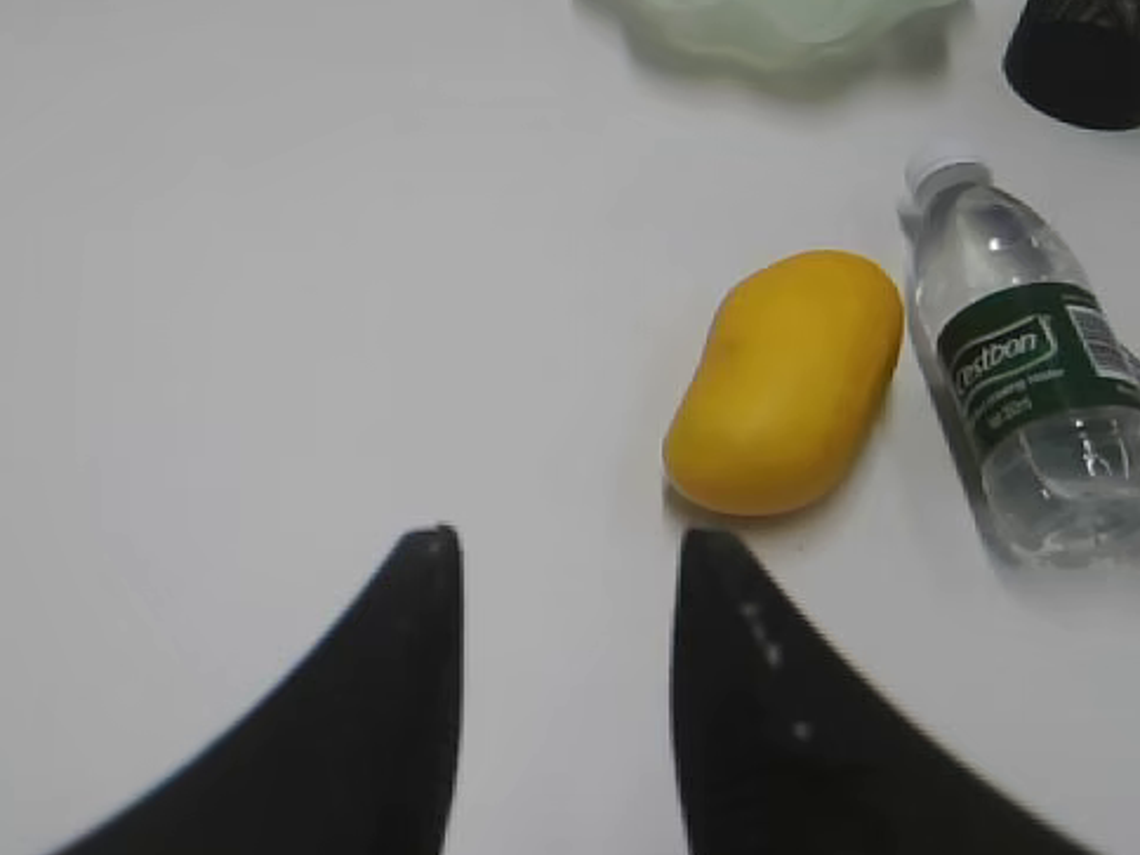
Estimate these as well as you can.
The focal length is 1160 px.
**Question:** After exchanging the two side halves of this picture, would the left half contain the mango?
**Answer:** Yes

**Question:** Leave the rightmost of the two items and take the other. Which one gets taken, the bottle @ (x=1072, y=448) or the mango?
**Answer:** The mango

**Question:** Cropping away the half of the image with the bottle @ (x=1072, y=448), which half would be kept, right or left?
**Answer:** Left

